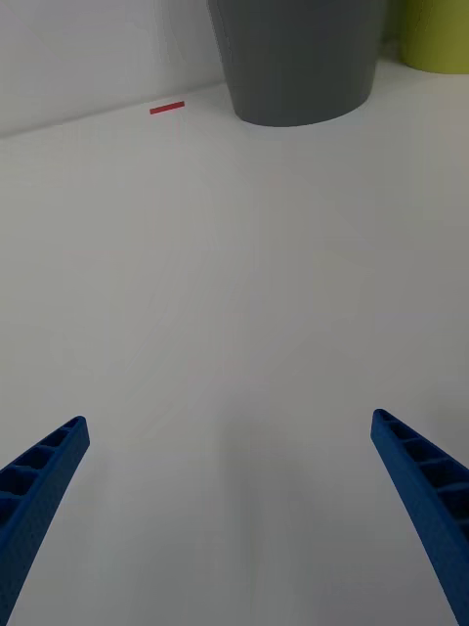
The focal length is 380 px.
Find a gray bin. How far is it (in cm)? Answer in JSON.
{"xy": [293, 59], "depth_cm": 35.0}
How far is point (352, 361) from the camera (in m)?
0.203
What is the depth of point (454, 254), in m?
0.240
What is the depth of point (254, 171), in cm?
35.0
